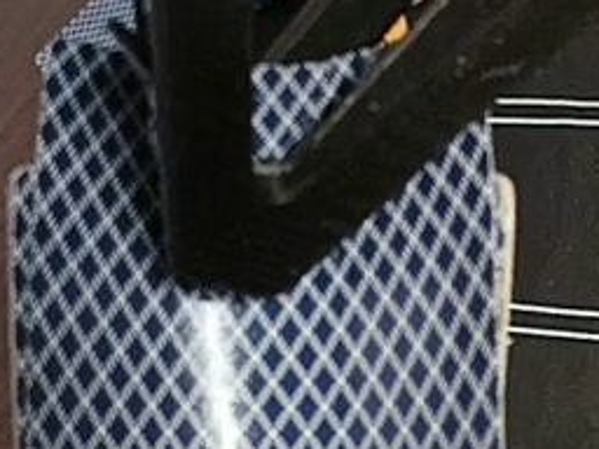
Input: What's the distance from my viewpoint to the point at [125, 244]? In m, please.
Output: 0.091 m.
Input: depth of the point at [223, 237]
In m, please.
Output: 0.086 m.
Input: Depth estimate for the point at [464, 94], please. In m, please.
Output: 0.080 m.
Input: Report the depth value at the point at [190, 171]. In m, please.
Output: 0.080 m.
Input: Guess how far the point at [207, 218] is from the lens. In m, please.
Output: 0.084 m.
Input: is the point at [270, 410] closer than 0.035 m to the camera
Answer yes or no.
Output: No.
Input: From the camera, how far is the point at [391, 382]? In m, please.
Output: 0.086 m.
